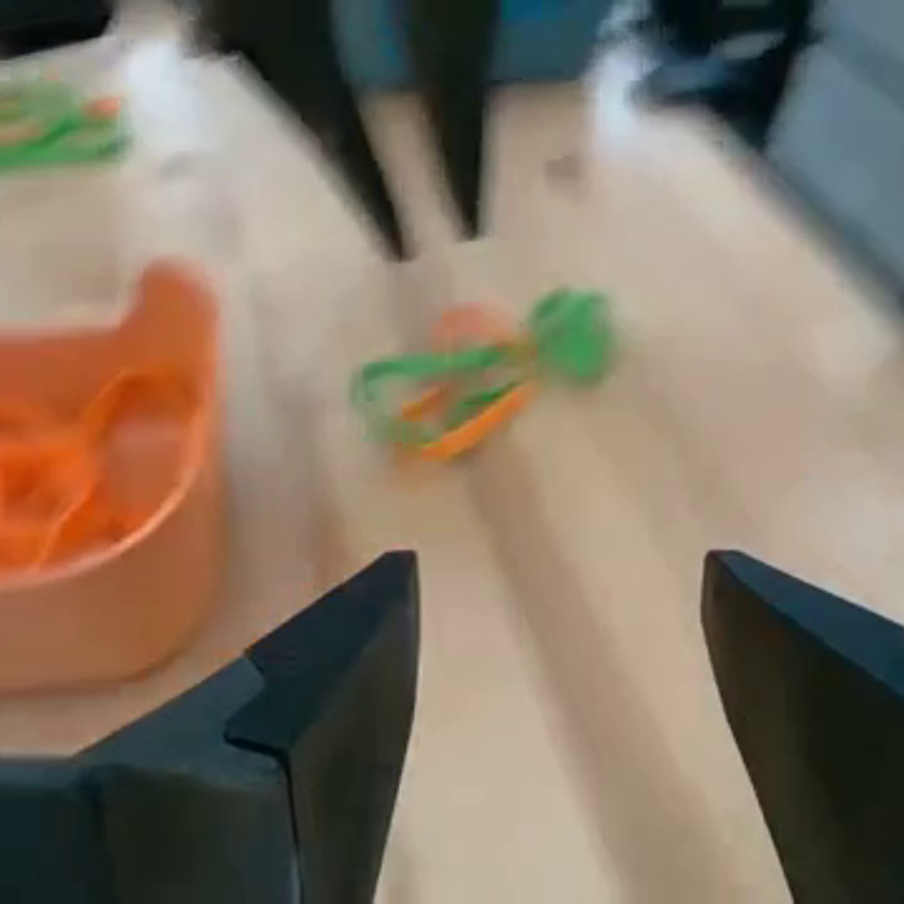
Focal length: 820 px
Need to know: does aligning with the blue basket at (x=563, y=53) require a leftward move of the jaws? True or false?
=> False
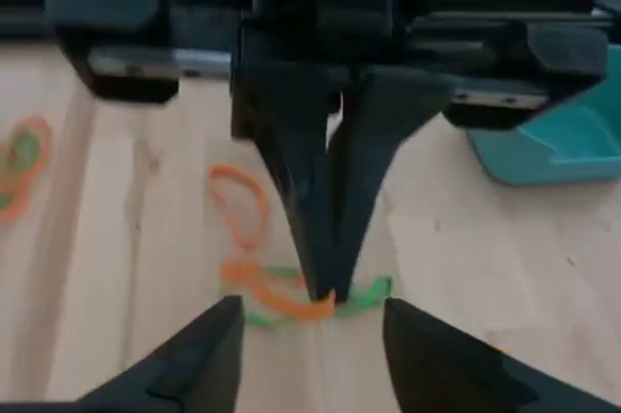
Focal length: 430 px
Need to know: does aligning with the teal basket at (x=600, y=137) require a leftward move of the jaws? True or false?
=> False
